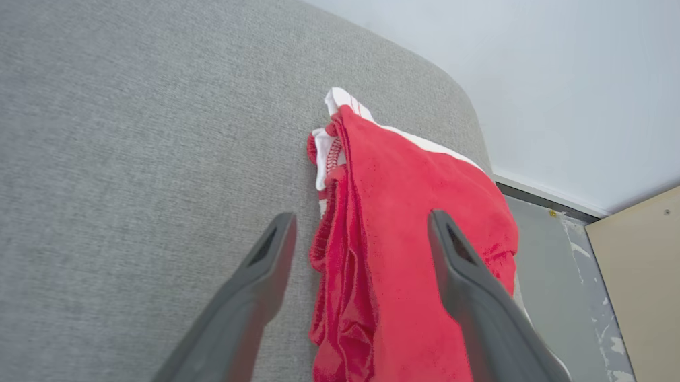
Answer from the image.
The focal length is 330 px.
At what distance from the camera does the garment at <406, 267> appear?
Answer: 0.156 m
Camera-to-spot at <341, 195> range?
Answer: 0.167 m
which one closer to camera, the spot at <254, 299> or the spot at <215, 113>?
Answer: The spot at <254, 299>
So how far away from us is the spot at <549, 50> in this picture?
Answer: 0.493 m
